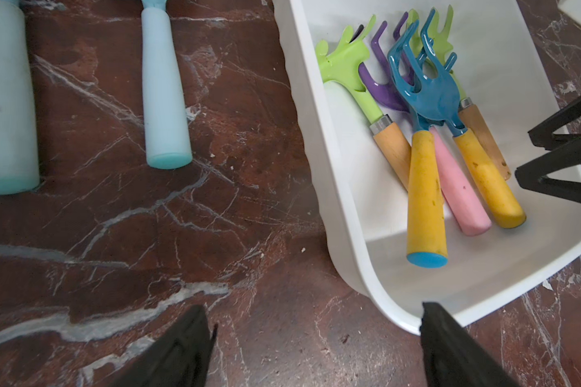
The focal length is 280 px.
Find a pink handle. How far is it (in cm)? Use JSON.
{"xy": [461, 198], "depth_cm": 24.4}
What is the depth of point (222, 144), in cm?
19.9
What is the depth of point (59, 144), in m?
0.16
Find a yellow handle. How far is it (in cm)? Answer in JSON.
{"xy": [508, 212], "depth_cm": 26.3}
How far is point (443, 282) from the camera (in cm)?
19.8
